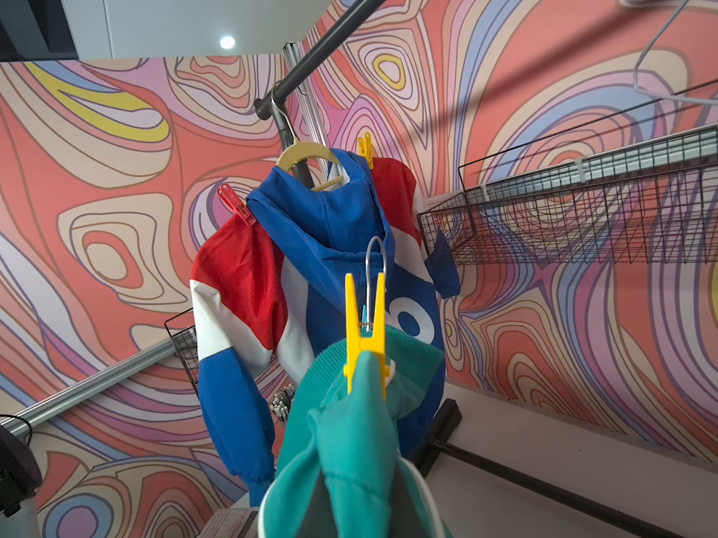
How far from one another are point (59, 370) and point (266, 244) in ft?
1.72

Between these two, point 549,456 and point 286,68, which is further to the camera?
point 286,68

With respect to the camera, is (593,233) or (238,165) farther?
(238,165)

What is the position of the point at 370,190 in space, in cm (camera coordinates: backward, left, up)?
(-40.2, -1.5, 9.8)

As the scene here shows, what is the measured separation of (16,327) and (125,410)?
23.7cm

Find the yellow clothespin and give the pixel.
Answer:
(364,326)

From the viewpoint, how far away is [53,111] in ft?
1.84

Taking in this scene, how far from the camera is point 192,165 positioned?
703 millimetres

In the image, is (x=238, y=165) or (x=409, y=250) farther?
(x=238, y=165)

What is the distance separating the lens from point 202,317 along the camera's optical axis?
33.9cm

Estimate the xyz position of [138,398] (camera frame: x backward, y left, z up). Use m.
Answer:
(-0.637, 0.468, -0.257)

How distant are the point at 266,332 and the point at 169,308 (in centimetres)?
43.9

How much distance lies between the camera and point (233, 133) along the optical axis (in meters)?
0.76

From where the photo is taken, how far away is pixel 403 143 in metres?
0.71

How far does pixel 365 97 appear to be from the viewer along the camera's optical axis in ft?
2.44

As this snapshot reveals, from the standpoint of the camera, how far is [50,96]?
22.02 inches

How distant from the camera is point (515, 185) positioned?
1.689 ft

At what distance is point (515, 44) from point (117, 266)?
0.83 meters
